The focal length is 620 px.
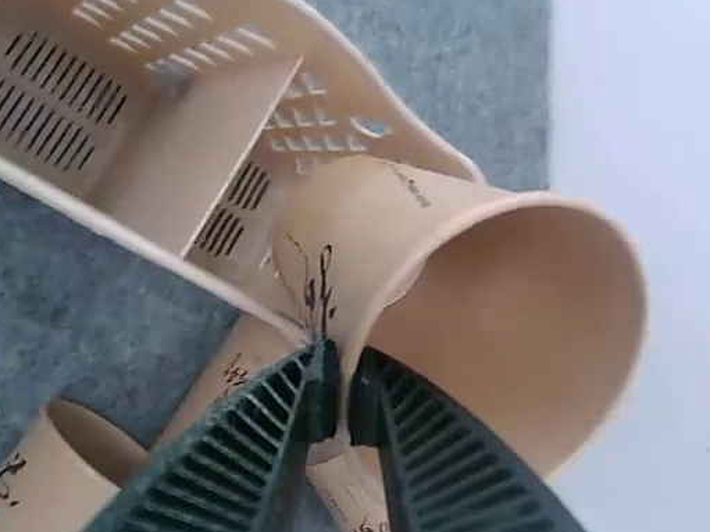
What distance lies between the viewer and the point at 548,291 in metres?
0.175

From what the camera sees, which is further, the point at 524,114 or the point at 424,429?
the point at 524,114

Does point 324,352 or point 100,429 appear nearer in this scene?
point 324,352

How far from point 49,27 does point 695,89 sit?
34.2 cm

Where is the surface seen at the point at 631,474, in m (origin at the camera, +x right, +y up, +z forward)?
(0.198, -0.149, 0.439)

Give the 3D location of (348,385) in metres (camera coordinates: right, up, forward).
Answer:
(-0.001, -0.024, 0.125)

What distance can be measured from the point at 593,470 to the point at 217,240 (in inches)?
13.36

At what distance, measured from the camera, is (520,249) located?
177 mm

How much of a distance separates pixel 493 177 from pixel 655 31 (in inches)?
5.24

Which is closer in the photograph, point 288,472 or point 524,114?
point 288,472

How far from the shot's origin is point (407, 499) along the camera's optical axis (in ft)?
0.292

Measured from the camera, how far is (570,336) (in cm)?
17.1

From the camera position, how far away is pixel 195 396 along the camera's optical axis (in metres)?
0.297

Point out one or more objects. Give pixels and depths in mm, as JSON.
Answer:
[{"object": "cup", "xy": [493, 304], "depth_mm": 188}]

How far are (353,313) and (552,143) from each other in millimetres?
371

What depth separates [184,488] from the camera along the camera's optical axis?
0.091 m

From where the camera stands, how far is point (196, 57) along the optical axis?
0.239 metres

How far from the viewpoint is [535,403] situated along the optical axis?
172mm
